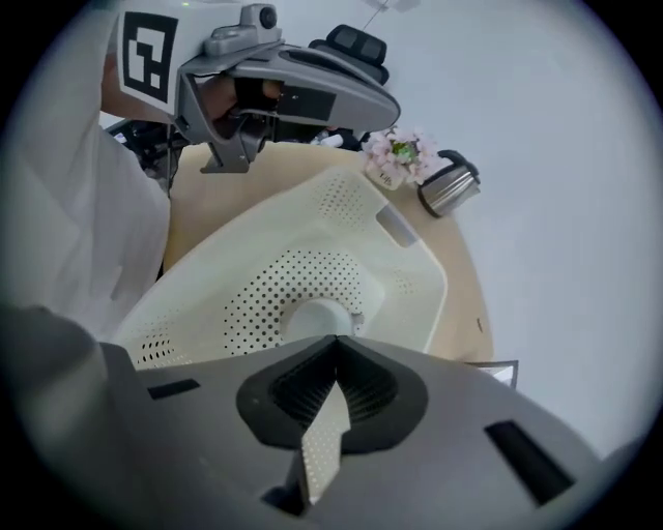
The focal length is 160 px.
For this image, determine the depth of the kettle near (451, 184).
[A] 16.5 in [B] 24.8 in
A

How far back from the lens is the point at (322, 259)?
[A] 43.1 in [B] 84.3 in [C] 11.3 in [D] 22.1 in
C

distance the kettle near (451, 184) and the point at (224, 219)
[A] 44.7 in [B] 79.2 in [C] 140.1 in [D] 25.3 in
D

